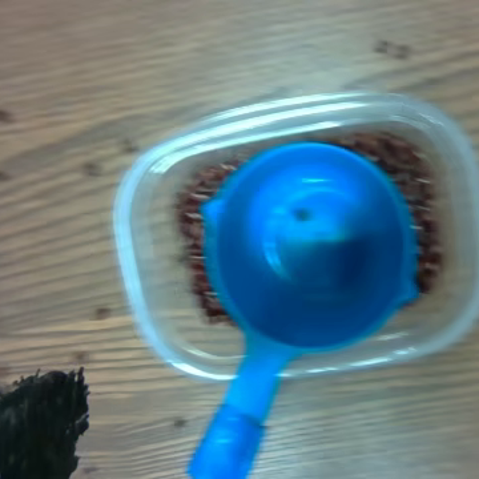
What's the remaining forward stroke to the blue scoop? No need to be exact.
Answer: 133 millimetres
Left/right offset of the blue scoop with respect to the end effector? No need to be exact.
Answer: right by 6 millimetres
